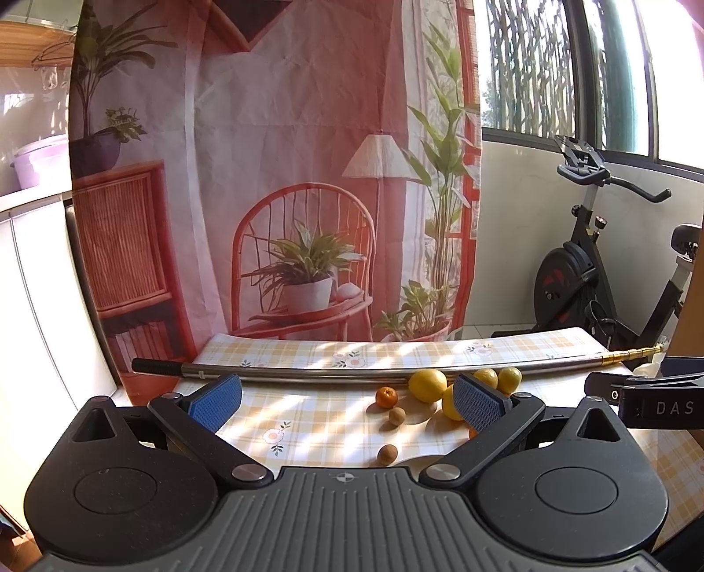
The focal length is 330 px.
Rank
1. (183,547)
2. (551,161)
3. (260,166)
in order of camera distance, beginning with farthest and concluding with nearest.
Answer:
(551,161)
(260,166)
(183,547)

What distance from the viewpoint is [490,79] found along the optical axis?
4.258 ft

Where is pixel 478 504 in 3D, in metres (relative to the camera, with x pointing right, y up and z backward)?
(0.025, -0.039, -0.049)

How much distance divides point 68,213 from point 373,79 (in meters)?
1.212

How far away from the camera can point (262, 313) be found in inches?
31.45

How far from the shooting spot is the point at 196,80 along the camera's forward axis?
20.33 inches

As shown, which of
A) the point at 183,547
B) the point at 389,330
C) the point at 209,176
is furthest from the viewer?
the point at 389,330

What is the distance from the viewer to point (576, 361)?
0.527 meters

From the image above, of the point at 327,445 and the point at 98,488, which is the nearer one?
the point at 98,488

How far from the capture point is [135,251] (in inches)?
22.43

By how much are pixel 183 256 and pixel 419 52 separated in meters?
0.868

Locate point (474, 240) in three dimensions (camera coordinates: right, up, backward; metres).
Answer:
(0.479, 0.215, -1.154)

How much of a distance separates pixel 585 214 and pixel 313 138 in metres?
1.121

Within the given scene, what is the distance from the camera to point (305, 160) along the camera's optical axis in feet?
2.349

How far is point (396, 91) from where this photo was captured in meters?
0.771

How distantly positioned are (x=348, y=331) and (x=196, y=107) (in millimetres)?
713

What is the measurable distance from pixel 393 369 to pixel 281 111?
0.590m

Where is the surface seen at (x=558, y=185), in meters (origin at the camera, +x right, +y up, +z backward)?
(1.091, 0.578, -1.364)

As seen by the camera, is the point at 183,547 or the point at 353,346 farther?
the point at 353,346

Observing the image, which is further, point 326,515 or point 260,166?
point 260,166

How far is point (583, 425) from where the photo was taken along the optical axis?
0.071 m

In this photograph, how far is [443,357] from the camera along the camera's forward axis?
62.3cm

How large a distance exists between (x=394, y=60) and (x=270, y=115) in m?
0.409
